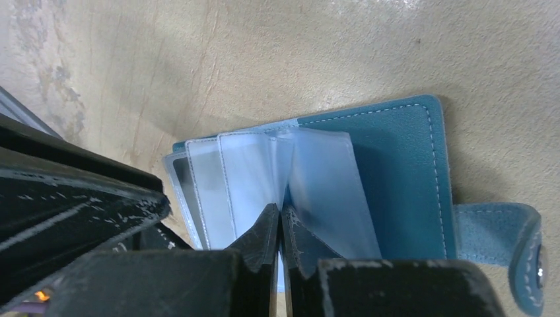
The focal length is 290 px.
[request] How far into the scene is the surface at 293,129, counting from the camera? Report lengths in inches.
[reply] About 5.2 in.
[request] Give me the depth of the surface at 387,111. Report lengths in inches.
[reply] Approximately 4.0 in.
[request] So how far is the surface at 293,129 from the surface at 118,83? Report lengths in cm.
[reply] They're about 15.0 cm apart.
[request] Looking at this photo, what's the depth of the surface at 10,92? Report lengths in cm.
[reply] 33.4 cm from the camera.
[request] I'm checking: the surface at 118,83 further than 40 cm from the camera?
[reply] no
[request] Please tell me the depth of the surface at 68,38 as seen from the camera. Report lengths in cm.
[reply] Somewhere near 22.2 cm.
